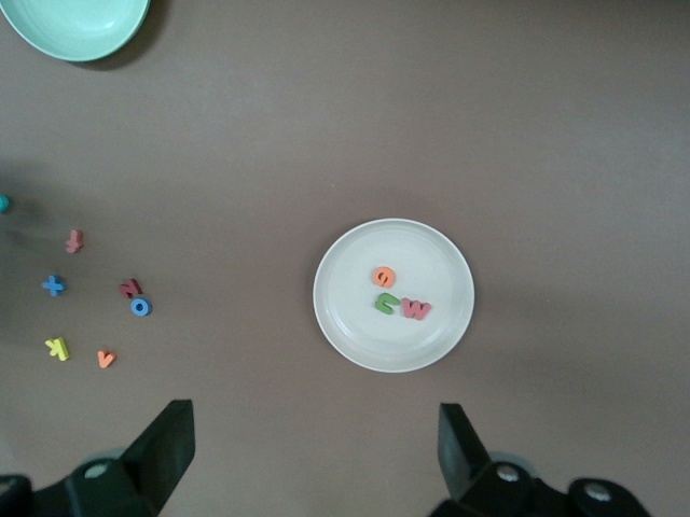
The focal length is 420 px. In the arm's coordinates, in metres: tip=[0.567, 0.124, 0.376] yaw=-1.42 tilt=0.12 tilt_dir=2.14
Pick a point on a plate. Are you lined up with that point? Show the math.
Plate: pixel (382, 341)
Going straight down, the gripper lands at: (367, 259)
Offset right in the picture: about 0.019 m
Offset up in the picture: about -0.111 m
Picture right, in the arm's axes = (cos(yaw), sin(yaw)) = (cos(-1.42), sin(-1.42)) = (0.150, -0.989)
Picture up, in the arm's axes = (-sin(yaw), cos(yaw)) = (0.989, 0.150)
Move = offset right * picture right + offset up * picture up = 0.019 * (0.150, -0.989) + (-0.111) * (0.989, 0.150) = (-0.107, -0.035) m
Target = tip + move = (0.567, 0.124) + (-0.107, -0.035) = (0.460, 0.089) m
Length of the move = sqrt((-0.107)^2 + (-0.035)^2) = 0.113 m
Lined up (within 0.02 m)? 0.113 >= 0.02, so no
